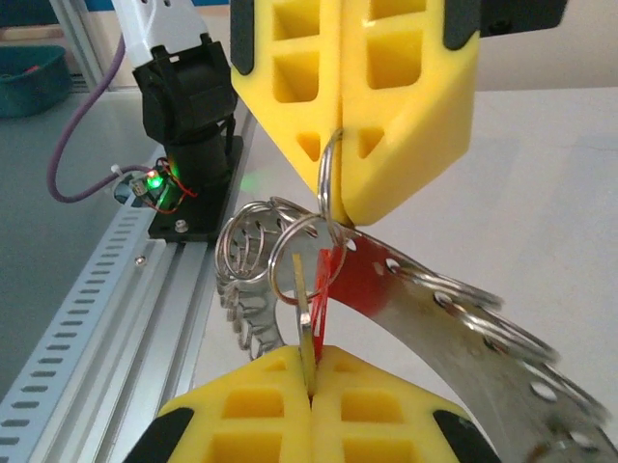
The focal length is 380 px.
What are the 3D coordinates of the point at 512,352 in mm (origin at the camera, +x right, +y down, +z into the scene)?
(41, 24, 75)

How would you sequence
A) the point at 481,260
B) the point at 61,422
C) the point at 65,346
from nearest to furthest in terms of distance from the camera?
the point at 61,422 < the point at 65,346 < the point at 481,260

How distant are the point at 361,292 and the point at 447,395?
19.4 centimetres

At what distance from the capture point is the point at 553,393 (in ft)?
0.24

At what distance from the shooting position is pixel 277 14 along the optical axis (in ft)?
0.26

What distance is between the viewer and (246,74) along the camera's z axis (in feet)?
0.27

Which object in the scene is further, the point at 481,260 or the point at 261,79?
the point at 481,260

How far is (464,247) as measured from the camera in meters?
0.35

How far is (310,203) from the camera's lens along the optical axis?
404 millimetres

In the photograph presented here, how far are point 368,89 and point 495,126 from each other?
52.2cm

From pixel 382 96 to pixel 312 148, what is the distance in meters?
0.02

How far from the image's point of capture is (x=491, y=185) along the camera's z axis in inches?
16.36

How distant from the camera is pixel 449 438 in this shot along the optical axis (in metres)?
0.06

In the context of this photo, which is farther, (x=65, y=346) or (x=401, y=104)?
(x=65, y=346)

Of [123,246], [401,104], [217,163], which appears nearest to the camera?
[401,104]

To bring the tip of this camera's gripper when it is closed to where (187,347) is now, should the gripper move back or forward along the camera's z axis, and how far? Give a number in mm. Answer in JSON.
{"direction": "forward", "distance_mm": 188}

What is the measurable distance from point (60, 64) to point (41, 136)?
5.94 inches

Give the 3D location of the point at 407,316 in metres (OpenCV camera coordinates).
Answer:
(0.023, 0.020, 0.088)

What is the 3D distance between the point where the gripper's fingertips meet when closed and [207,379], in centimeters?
19.4

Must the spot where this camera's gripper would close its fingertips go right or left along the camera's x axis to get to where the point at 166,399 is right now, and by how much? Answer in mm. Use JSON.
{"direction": "left", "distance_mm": 95}

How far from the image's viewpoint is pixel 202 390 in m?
0.07

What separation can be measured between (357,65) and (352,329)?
238 millimetres

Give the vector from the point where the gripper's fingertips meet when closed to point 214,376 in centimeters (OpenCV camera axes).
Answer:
(-6.5, 6.7, 16.8)

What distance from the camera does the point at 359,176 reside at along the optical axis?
7.4 cm

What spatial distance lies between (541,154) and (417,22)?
0.48 m

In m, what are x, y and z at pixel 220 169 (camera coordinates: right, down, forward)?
(-0.094, -0.067, 0.411)

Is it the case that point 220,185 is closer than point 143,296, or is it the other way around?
point 143,296
